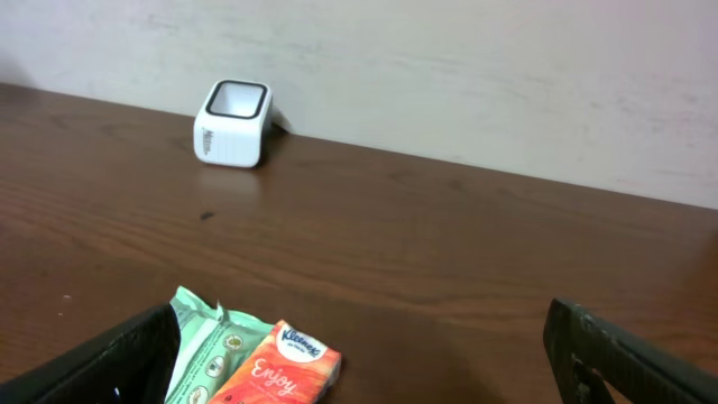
Left or right: where is the small orange tissue packet @ (287, 372) relative to the jaws? Use a full sentence.
Horizontally, the small orange tissue packet @ (287, 372) is offset from the gripper to the left.
Tell me the gap between the fingertips and the pale teal foil packet @ (222, 332). Use a full sentence.
The straight-line distance between the gripper tips and the pale teal foil packet @ (222, 332) is 176 millimeters.
In the image, to point at the small orange tissue packet @ (287, 372), up or down for the end effector? Use a full sentence.
Seen from the hand camera, aiming at the small orange tissue packet @ (287, 372) calls for a shift down.
